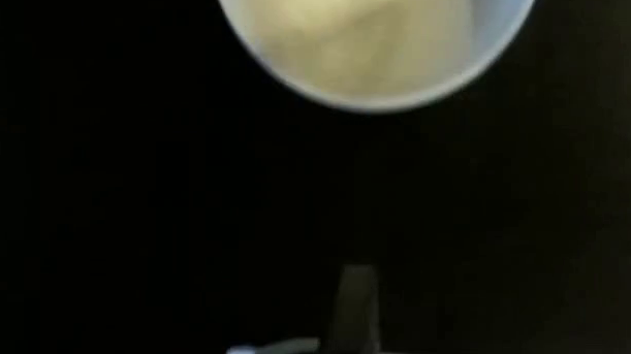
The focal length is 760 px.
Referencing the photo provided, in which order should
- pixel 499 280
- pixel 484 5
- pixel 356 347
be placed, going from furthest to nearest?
1. pixel 499 280
2. pixel 484 5
3. pixel 356 347

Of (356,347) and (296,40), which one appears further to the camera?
(296,40)

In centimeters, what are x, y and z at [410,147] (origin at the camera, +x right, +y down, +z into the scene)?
(4.0, -1.3, 31.7)

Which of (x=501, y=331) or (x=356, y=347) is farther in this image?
(x=501, y=331)

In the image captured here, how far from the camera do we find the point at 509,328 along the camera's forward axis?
0.310 m

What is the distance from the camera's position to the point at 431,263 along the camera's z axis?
0.317 meters

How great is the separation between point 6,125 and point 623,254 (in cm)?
27.3

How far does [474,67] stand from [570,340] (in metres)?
0.129

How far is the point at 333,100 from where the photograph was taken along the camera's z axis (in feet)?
0.870

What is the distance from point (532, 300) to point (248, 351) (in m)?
0.125

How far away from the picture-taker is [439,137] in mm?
314

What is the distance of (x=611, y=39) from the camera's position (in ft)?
0.969

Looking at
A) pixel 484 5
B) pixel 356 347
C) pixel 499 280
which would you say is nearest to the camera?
pixel 356 347

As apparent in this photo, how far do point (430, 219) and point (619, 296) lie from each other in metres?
0.085

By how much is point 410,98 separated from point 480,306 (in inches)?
4.11

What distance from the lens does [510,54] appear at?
30.5cm

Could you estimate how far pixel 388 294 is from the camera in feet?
1.055

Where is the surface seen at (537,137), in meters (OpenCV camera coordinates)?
(0.091, -0.016, 0.304)

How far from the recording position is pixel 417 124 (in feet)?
1.036

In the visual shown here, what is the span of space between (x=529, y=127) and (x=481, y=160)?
0.024 m

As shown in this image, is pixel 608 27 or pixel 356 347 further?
pixel 608 27

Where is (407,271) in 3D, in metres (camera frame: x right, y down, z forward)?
(0.039, 0.041, 0.319)

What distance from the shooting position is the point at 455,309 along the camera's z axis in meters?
0.315
